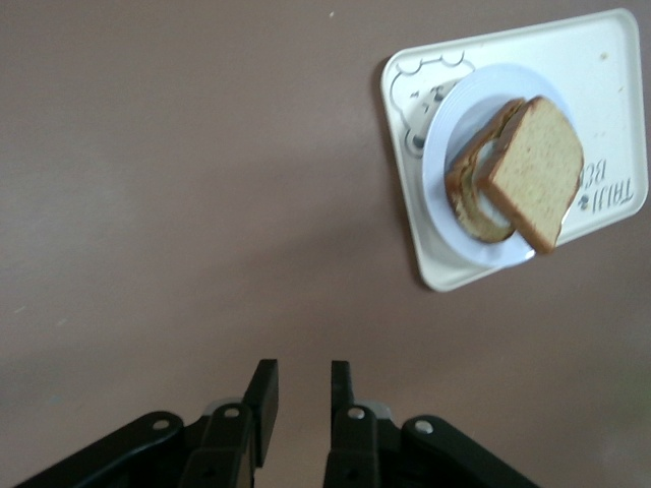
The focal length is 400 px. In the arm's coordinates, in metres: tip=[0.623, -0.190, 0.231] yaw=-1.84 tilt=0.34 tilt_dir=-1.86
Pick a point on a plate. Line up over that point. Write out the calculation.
Plate: at (458, 122)
Going straight down, the gripper lands at: (237, 291)
Error right in the image ~ 0.232 m
Error up in the image ~ 0.170 m
Image right, in the arm's axes = (cos(yaw), sin(yaw)) = (cos(-1.84), sin(-1.84)) = (-0.266, -0.964)
Image up, in the arm's axes = (-sin(yaw), cos(yaw)) = (0.964, -0.266)
Move = error right * image right + error up * image up = 0.232 * (-0.266, -0.964) + 0.170 * (0.964, -0.266) = (0.102, -0.269) m
Goal = tip + move = (0.623, -0.190) + (0.102, -0.269) = (0.725, -0.459) m
Distance to move = sqrt(0.102**2 + (-0.269)**2) = 0.288 m
Lined up to begin with (within 0.02 m)? 0.288 >= 0.02, so no
